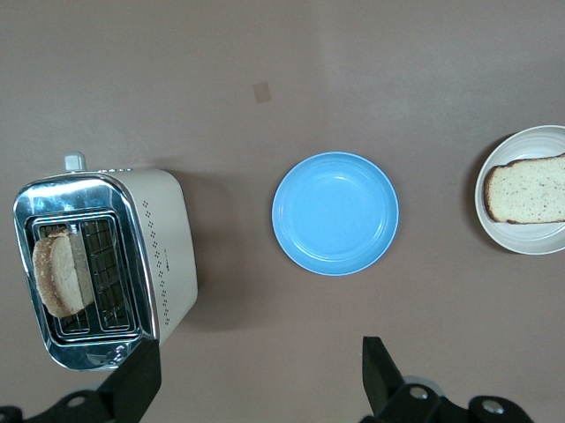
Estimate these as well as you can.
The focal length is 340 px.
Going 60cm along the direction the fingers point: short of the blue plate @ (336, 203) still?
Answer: No.
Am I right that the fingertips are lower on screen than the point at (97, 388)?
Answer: No.
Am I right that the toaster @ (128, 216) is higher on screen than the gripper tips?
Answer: Yes.
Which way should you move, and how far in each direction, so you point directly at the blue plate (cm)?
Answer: Right 9.3cm; up 4.8cm.
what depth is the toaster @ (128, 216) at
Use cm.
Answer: About 39.6cm.
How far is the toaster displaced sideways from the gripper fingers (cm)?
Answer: Left 17.3cm.
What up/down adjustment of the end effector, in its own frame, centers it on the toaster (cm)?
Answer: Up 4.0cm.
